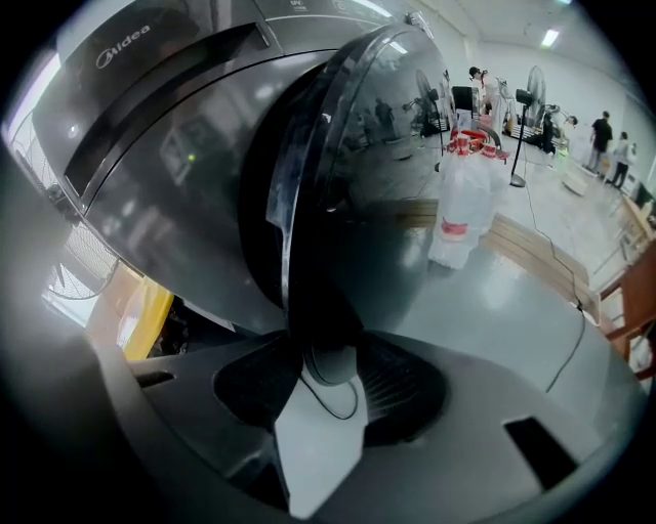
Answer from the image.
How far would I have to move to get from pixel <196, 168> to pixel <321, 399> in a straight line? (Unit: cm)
approx 75.1 cm
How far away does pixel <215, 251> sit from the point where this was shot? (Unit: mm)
Looks like 132 mm.
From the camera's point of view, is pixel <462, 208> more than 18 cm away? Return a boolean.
true
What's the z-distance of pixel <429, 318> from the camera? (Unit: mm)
Somewhere near 550 mm.
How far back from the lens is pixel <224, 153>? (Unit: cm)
Approximately 9.7 cm.
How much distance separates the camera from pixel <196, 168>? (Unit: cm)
Around 8.9 cm.
